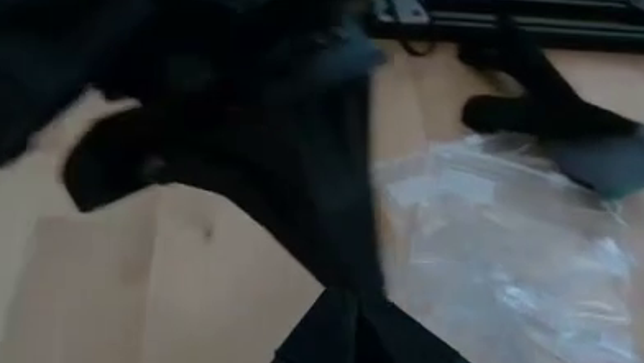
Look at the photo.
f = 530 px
### i need the depth for pixel [552, 135]
Give it in inches.
Looks like 17.9 inches.

### Using depth, how far is pixel [552, 135] from pixel [510, 312] in inches?
Roughly 6.5 inches in a straight line.

### I need the actual distance from pixel [43, 340] to pixel [546, 178], not the on-screen one. Give it in inches.
Somewhere around 15.6 inches.

